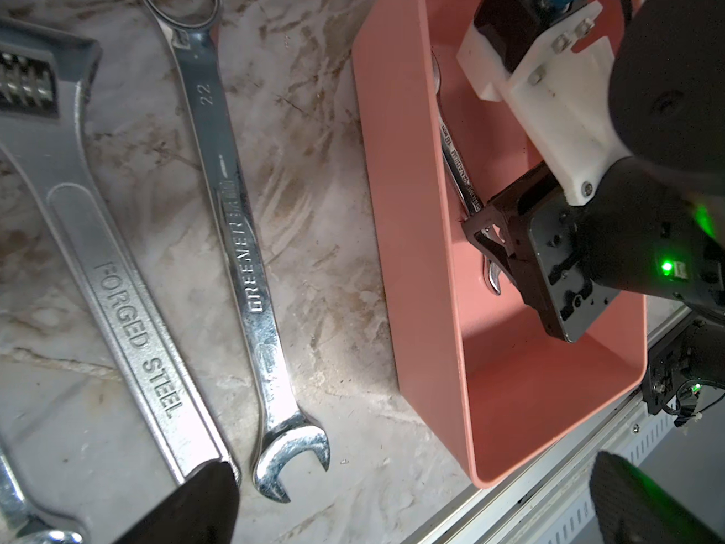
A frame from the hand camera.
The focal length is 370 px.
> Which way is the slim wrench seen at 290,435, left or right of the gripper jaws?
left
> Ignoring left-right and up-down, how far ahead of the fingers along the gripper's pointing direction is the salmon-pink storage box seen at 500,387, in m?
0.132
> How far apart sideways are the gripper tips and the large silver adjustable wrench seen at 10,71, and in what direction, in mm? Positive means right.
-146
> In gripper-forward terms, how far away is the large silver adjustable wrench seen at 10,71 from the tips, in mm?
87
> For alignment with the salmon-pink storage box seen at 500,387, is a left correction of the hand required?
Nope.
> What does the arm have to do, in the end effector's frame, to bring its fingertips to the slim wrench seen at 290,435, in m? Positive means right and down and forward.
(-0.070, 0.086, 0.083)
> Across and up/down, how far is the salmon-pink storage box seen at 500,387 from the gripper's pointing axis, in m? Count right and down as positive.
(0.059, 0.100)
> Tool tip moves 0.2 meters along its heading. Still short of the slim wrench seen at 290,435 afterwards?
Nope.
